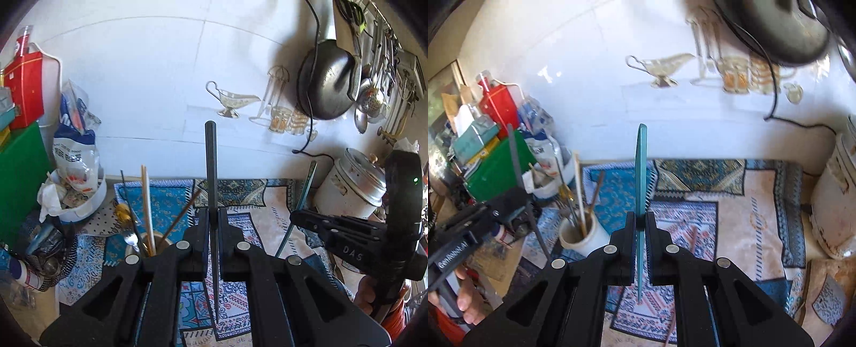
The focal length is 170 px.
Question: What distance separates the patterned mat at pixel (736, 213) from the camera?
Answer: around 12.9 in

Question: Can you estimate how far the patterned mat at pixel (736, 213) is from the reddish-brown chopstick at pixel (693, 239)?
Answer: around 4.7 in

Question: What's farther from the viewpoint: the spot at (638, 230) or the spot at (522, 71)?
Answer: the spot at (522, 71)

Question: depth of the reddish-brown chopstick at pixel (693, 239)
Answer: around 12.6 in

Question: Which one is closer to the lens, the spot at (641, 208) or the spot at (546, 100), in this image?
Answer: the spot at (641, 208)

